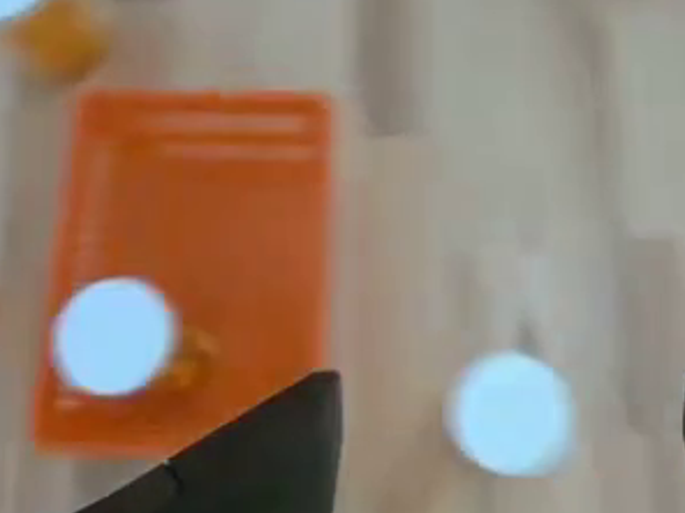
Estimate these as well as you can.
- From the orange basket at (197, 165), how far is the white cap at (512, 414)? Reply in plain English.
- Straight-line distance, the orange basket at (197, 165) to the white cap at (512, 414): 197 millimetres.
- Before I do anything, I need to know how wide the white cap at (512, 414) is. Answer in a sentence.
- To grasp the white cap at (512, 414), the gripper must open about 46 millimetres.
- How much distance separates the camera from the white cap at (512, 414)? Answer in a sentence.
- From the lens, the white cap at (512, 414) is about 282 millimetres away.
